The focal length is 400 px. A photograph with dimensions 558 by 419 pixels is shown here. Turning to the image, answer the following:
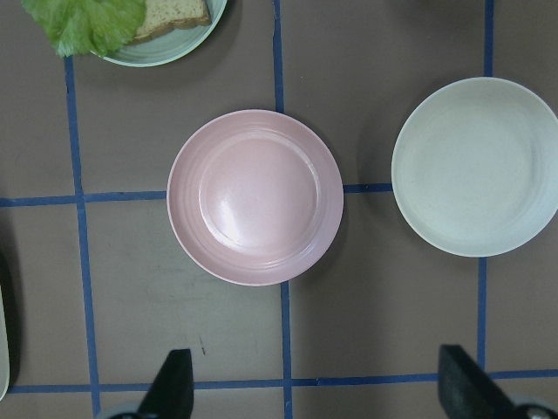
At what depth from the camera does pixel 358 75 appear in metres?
0.47

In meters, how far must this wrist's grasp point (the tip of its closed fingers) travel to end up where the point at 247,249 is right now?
0.33

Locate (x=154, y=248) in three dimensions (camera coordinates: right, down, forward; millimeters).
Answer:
(-154, 45, 493)

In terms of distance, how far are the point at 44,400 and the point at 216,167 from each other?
370 millimetres

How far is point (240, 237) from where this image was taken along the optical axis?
0.49 m

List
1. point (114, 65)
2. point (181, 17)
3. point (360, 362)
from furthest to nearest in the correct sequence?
point (360, 362), point (114, 65), point (181, 17)

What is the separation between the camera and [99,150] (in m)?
0.48

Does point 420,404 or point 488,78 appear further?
point 420,404

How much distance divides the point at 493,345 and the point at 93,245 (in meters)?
0.51

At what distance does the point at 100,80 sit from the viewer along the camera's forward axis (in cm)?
47.2

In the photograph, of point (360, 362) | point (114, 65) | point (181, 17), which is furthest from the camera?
point (360, 362)

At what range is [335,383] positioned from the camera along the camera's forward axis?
508mm

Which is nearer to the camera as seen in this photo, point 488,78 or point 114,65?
point 488,78

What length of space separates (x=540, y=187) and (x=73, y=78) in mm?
559

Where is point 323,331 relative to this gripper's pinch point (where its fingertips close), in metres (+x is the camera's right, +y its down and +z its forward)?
(0.039, 0.091, 0.341)

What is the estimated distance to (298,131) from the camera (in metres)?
0.47

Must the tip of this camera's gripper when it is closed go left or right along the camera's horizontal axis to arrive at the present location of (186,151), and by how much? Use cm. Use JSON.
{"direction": "left", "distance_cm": 12.0}

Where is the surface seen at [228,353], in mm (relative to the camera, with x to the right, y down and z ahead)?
(-65, 177, 505)

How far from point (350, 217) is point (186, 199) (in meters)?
0.20

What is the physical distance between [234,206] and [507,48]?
36.6cm

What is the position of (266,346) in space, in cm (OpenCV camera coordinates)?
(-1.9, 16.9, 50.4)

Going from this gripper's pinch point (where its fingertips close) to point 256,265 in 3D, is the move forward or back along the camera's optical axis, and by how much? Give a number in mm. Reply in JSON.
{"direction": "forward", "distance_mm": 327}

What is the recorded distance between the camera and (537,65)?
467mm

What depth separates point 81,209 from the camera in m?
0.49

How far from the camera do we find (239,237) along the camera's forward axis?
1.598 ft

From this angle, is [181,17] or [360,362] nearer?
[181,17]

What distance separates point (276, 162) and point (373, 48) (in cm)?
17.2
